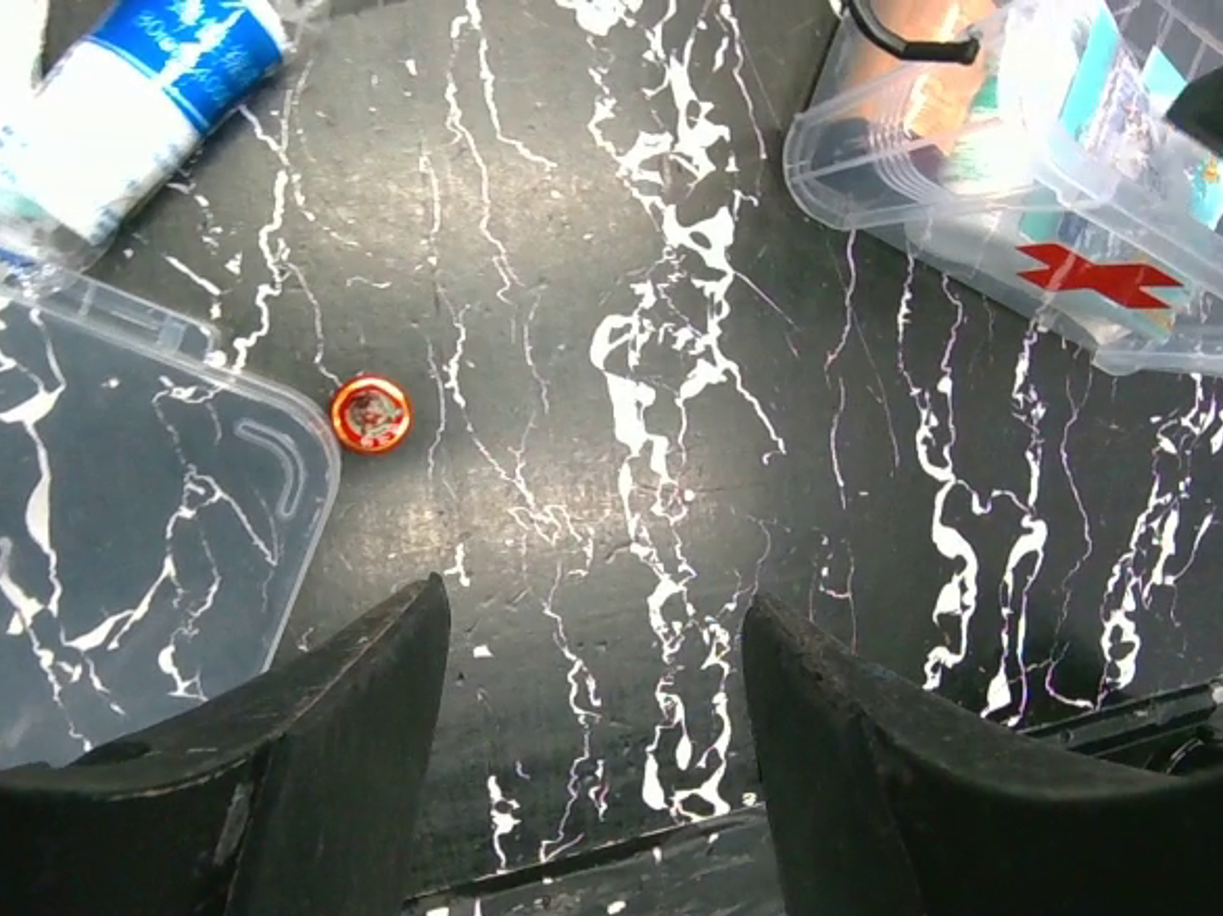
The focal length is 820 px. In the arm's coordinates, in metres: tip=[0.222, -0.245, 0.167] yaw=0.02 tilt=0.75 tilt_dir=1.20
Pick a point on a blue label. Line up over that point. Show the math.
Blue label: pixel (205, 51)
Going straight down, the gripper lands at: (458, 482)
Offset right in the image ≈ -0.068 m
Offset up in the image ≈ 0.123 m
Image right, in the arm's axes = (cos(yaw), sin(yaw)) = (cos(0.02), sin(0.02)) = (1.000, 0.020)
Image up, in the arm's axes = (-sin(yaw), cos(yaw)) = (-0.020, 1.000)
Move = offset right × image right + offset up × image up = -0.068 × (1.000, 0.020) + 0.123 × (-0.020, 1.000) = (-0.070, 0.122) m
Goal = tip + move = (0.222, -0.245) + (-0.070, 0.122) = (0.152, -0.123) m
Length of the move = √((-0.070)² + 0.122²) = 0.141 m
Lined up already (within 0.02 m)? 0.141 ≥ 0.02, so no
